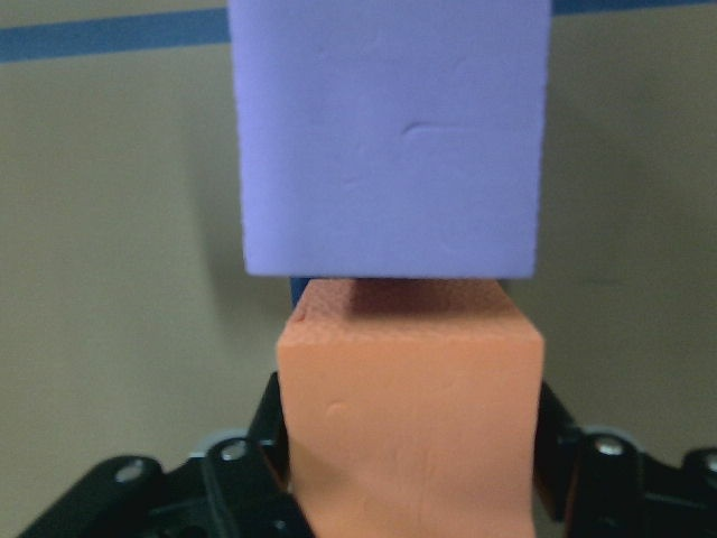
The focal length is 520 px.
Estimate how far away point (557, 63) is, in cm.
15.8
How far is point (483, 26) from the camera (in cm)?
9.4
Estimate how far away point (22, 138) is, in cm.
16.9
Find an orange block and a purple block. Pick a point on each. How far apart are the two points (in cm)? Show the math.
Orange block: at (409, 378), depth ≈ 11.5 cm
Purple block: at (392, 114), depth ≈ 9.8 cm
Gap in the image plane ≈ 5.3 cm
Depth gap = 11.5 - 9.8 = 1.7 cm
Straight-line distance = √(gap in the image plane² + depth gap²) = √(5.3² + 1.7²) = 5.6 cm
